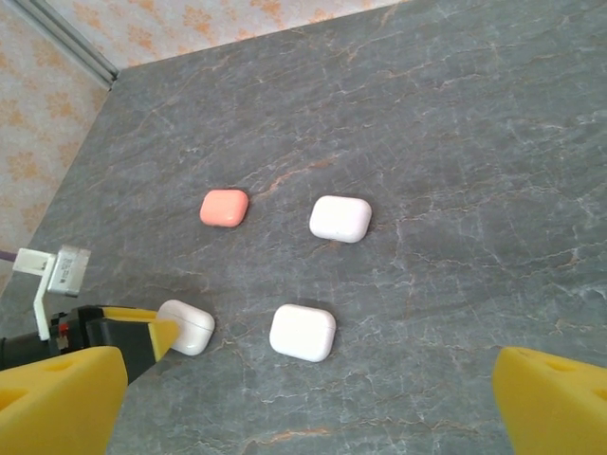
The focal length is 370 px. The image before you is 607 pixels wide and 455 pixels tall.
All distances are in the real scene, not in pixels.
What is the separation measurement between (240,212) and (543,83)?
33.2cm

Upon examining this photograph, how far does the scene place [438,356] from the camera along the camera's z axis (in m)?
0.287

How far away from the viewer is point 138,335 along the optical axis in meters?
0.320

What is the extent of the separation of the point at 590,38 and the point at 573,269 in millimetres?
236

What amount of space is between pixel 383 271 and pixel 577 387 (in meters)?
0.268

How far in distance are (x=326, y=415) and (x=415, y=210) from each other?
0.196 metres

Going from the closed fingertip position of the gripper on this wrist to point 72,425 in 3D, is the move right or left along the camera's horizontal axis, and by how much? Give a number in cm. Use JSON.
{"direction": "left", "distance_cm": 4.8}

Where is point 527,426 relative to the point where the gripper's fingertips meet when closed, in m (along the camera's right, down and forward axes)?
(0.048, 0.009, -0.013)

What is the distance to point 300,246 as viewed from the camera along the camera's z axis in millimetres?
384

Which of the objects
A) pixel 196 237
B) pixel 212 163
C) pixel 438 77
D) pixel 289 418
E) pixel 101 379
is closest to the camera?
pixel 101 379

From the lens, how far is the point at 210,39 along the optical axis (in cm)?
65.1

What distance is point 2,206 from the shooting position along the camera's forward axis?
64.5cm

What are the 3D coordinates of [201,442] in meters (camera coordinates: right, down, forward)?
(-0.097, 0.199, 0.336)

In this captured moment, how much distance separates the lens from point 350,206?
14.03 inches

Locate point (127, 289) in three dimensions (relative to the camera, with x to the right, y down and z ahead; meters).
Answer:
(-0.225, 0.082, 0.462)

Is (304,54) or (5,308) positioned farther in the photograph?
(5,308)

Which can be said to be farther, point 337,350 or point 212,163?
point 212,163

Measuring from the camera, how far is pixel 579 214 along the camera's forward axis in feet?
0.950

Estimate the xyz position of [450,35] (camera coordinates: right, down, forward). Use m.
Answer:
(0.165, -0.219, 0.426)

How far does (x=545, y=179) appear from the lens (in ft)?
1.021

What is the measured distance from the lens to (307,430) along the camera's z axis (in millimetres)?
303

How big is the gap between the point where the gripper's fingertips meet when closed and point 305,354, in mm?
233

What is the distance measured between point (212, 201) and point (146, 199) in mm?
147

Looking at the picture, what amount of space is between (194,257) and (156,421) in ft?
0.570

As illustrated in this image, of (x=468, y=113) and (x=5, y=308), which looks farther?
(x=5, y=308)

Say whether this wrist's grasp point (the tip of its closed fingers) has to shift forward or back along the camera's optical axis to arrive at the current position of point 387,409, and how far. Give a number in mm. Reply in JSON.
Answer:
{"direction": "forward", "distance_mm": 193}

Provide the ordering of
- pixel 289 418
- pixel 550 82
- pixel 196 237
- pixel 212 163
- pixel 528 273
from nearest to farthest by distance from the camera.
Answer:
pixel 528 273 < pixel 289 418 < pixel 550 82 < pixel 196 237 < pixel 212 163
